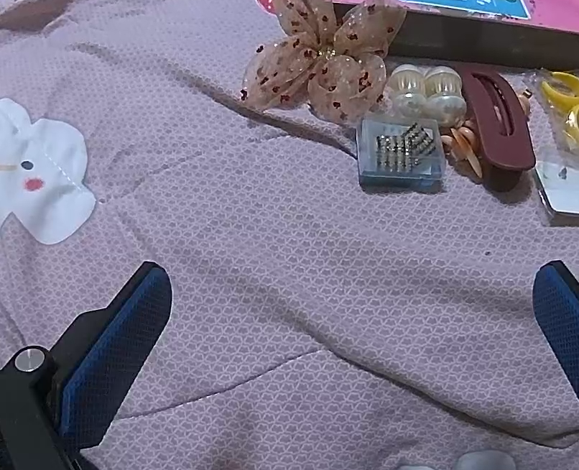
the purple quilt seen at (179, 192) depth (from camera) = 9.0 inches
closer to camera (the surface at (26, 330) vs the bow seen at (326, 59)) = the surface at (26, 330)
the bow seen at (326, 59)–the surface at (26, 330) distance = 8.9 inches
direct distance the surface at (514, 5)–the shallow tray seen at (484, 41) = 4.5 inches
